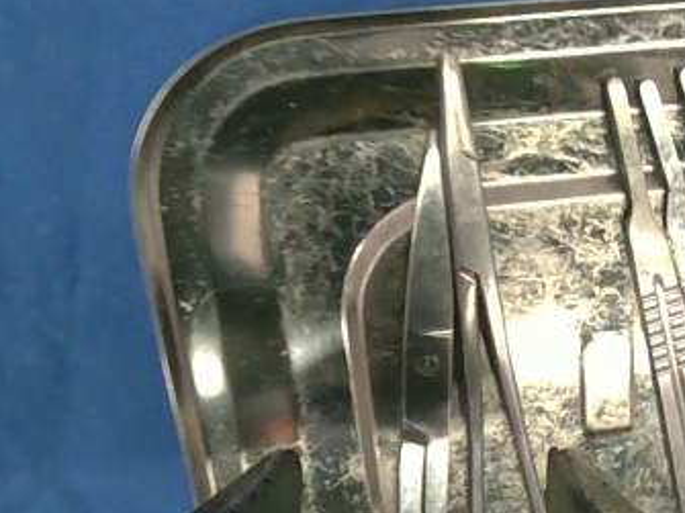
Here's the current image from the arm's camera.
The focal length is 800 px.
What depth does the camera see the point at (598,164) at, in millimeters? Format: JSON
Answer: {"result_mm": 162}
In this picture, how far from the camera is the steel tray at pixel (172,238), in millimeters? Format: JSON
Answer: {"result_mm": 166}
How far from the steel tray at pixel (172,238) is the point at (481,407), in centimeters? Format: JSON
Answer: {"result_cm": 7.4}
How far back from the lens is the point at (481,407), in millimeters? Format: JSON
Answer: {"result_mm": 174}
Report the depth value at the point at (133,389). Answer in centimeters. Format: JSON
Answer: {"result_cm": 17.5}
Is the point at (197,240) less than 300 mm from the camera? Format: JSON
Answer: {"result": true}
